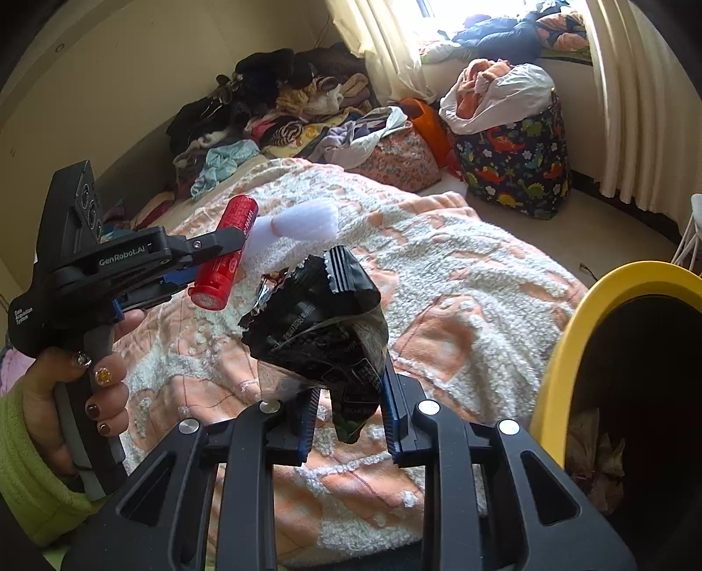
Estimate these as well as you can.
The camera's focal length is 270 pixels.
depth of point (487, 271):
8 in
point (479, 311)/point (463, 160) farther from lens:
Point (463, 160)
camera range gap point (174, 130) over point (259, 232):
37 in
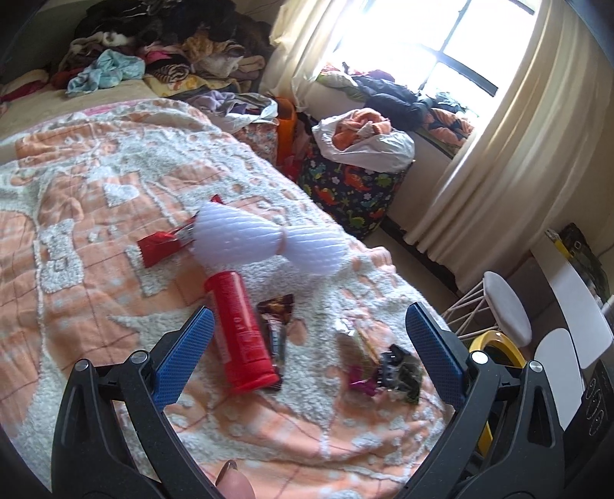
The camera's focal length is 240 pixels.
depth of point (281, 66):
48 in
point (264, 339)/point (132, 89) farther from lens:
Point (132, 89)
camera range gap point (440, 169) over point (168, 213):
34 in
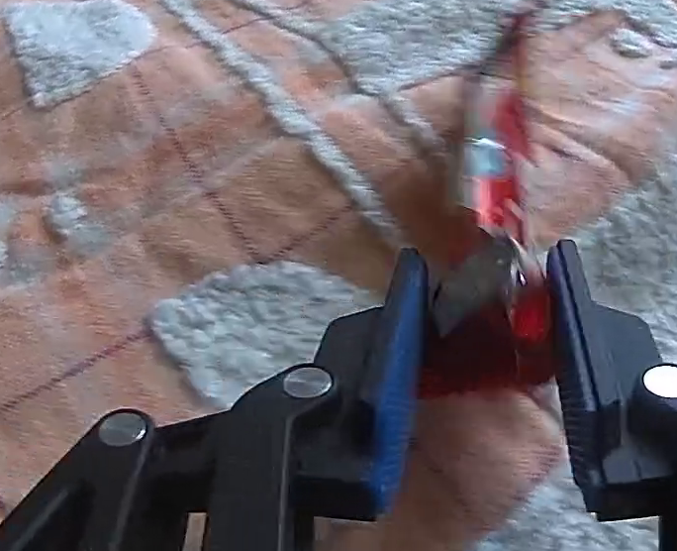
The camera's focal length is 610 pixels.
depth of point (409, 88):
6 in
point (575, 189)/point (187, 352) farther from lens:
Point (575, 189)
